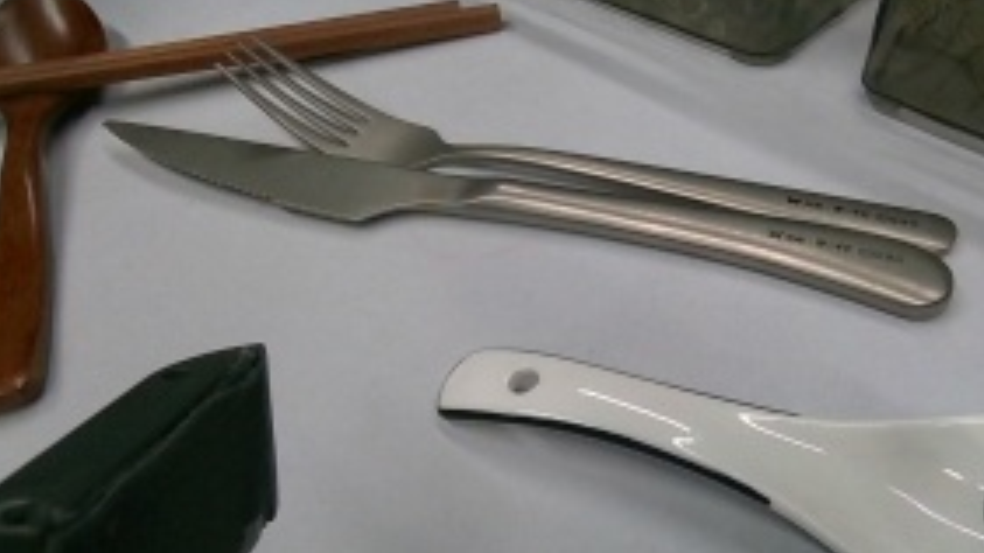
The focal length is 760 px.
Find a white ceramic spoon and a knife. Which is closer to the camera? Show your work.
White ceramic spoon: pixel (877, 484), depth ≈ 13.2 cm
Knife: pixel (880, 271), depth ≈ 16.3 cm
Compare the depths: 13.2 < 16.3
Closer: white ceramic spoon
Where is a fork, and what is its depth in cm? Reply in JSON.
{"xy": [320, 113], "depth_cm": 22.3}
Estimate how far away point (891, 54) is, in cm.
19.2
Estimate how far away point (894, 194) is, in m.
0.182
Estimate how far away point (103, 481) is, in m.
0.059
